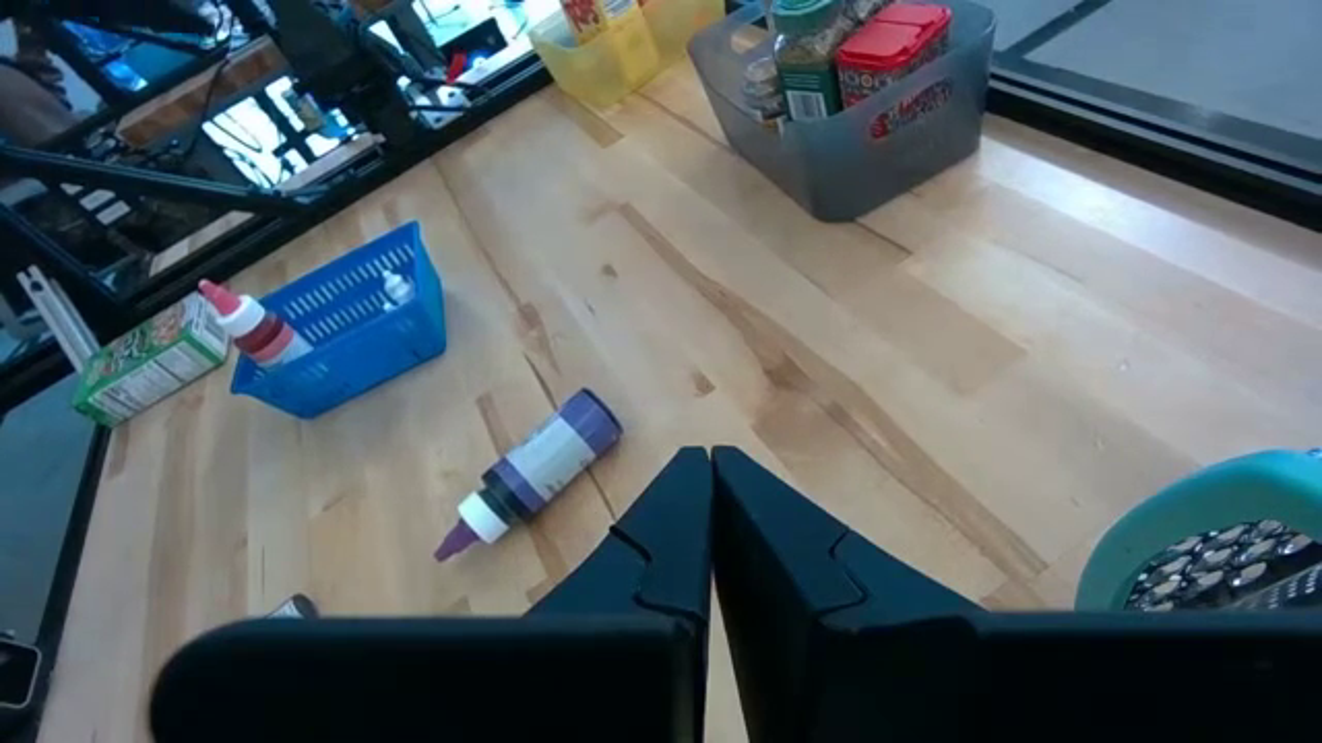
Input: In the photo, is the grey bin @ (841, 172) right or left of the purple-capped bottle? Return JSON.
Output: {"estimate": "right"}
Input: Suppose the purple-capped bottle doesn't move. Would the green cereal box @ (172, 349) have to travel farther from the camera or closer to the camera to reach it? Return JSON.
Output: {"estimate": "closer"}
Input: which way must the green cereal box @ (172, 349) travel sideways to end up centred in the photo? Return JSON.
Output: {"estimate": "right"}
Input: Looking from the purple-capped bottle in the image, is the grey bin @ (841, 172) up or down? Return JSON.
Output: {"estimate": "up"}
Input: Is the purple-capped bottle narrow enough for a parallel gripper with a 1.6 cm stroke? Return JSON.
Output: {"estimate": false}
